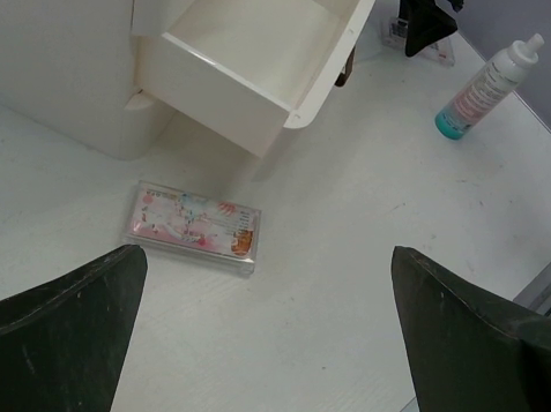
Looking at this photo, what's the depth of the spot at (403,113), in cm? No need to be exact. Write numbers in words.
Fifty-nine centimetres.
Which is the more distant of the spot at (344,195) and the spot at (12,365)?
The spot at (344,195).
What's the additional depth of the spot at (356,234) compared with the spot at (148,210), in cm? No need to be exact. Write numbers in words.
Eight centimetres.
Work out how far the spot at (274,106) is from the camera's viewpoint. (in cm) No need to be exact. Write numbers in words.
Thirty-two centimetres.
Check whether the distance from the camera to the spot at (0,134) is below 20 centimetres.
No.
